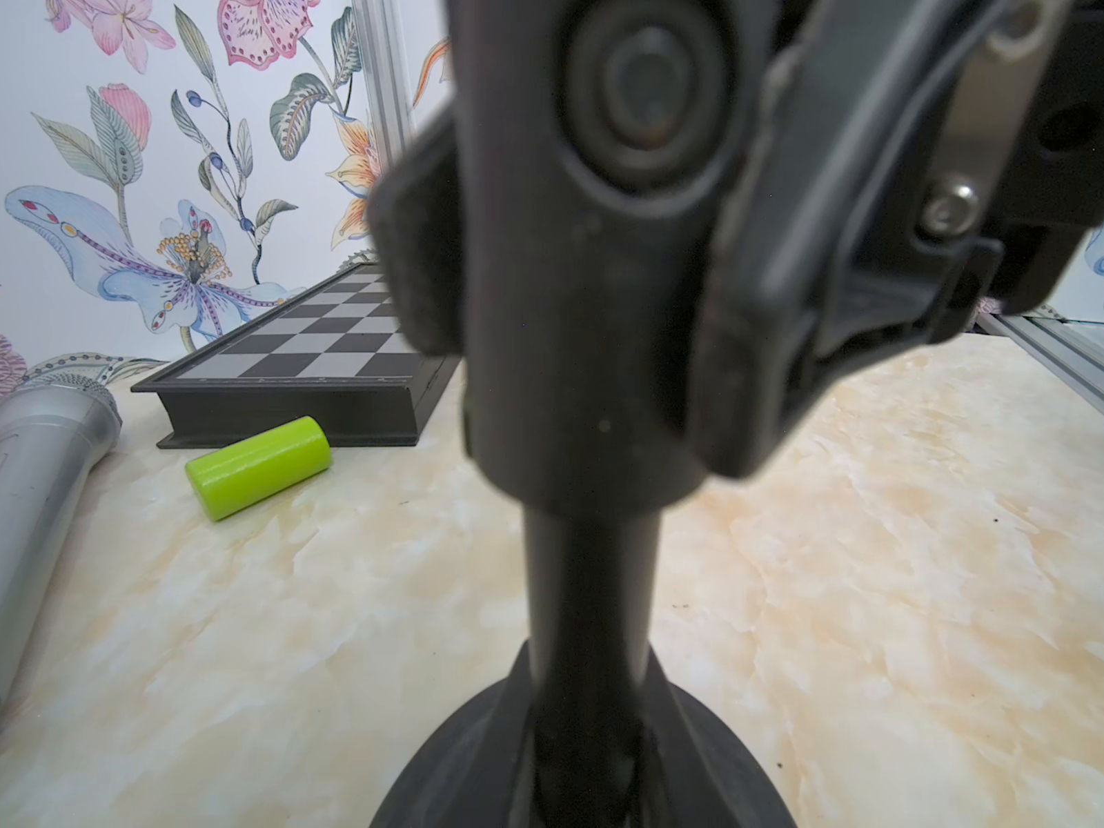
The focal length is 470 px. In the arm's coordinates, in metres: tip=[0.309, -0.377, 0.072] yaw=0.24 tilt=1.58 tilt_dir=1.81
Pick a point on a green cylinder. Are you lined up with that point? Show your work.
Green cylinder: at (259, 466)
Going straight down, the gripper lands: below the picture
Error right in the picture ~ -0.164 m
Error up in the picture ~ 0.132 m
Picture right, in the arm's axes = (cos(yaw), sin(yaw)) = (cos(0.24), sin(0.24)) = (0.971, 0.238)
Picture up, in the arm's axes = (-sin(yaw), cos(yaw)) = (-0.238, 0.971)
Move = error right * picture right + error up * picture up = -0.164 * (0.971, 0.238) + 0.132 * (-0.238, 0.971) = (-0.191, 0.089) m
Target = tip + move = (0.309, -0.377) + (-0.191, 0.089) = (0.118, -0.288) m
Distance to move = sqrt((-0.191)**2 + 0.089**2) = 0.211 m
Lined up (within 0.02 m)? 0.211 >= 0.02, so no
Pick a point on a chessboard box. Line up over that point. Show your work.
Chessboard box: at (306, 359)
Going straight down, the gripper lands: below the picture
Error right in the picture ~ -0.184 m
Error up in the picture ~ 0.222 m
Picture right, in the arm's axes = (cos(yaw), sin(yaw)) = (cos(0.24), sin(0.24)) = (0.971, 0.238)
Picture up, in the arm's axes = (-sin(yaw), cos(yaw)) = (-0.238, 0.971)
Move = error right * picture right + error up * picture up = -0.184 * (0.971, 0.238) + 0.222 * (-0.238, 0.971) = (-0.231, 0.172) m
Target = tip + move = (0.309, -0.377) + (-0.231, 0.172) = (0.078, -0.205) m
Distance to move = sqrt((-0.231)**2 + 0.172**2) = 0.288 m
Lined up before moving (within 0.02 m)? 0.288 >= 0.02, so no
